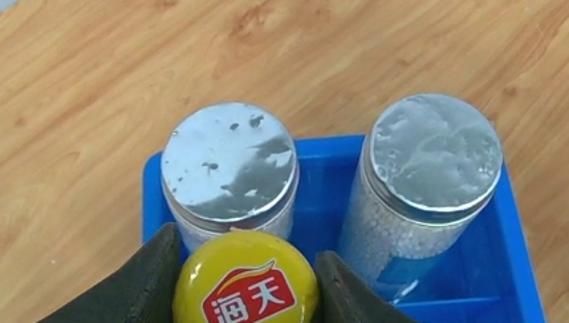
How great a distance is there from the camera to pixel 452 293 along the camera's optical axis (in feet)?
1.21

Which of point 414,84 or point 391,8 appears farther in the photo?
point 391,8

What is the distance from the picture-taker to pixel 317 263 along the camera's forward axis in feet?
0.44

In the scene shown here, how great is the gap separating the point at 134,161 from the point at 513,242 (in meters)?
0.25

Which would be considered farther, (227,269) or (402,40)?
(402,40)

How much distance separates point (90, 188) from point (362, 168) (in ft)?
0.73

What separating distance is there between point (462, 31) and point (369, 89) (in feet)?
0.31

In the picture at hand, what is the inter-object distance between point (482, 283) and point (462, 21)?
235 millimetres

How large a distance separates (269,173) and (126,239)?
0.604 ft

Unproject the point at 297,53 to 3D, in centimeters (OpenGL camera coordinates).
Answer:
(1.0, 8.3, -45.2)

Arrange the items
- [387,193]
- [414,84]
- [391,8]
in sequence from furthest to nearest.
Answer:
[391,8], [414,84], [387,193]

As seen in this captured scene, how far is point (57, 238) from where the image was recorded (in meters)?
0.38

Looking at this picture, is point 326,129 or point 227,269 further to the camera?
point 326,129

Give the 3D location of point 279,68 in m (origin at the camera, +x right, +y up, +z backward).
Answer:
(-0.005, 0.071, -0.445)

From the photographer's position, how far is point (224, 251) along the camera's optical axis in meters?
0.12

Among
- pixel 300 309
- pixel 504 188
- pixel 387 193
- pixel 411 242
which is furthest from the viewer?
pixel 504 188

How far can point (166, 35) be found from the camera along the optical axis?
1.496 ft

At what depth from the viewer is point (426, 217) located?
9.27 inches

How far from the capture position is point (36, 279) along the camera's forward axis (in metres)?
0.37

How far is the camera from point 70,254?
376mm

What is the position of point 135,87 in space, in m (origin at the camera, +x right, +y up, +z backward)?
(-0.113, 0.056, -0.434)

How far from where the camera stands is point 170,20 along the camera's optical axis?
0.46 metres

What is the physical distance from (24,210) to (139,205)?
8.0cm
